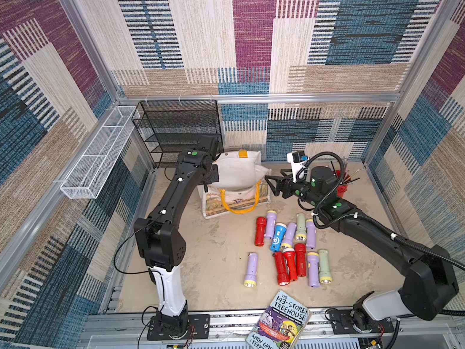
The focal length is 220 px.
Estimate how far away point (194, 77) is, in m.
0.901
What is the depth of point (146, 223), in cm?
49.7
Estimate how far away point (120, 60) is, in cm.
83.9
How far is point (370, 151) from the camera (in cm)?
120.7
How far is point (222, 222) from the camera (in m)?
1.006
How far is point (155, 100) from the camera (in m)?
0.936
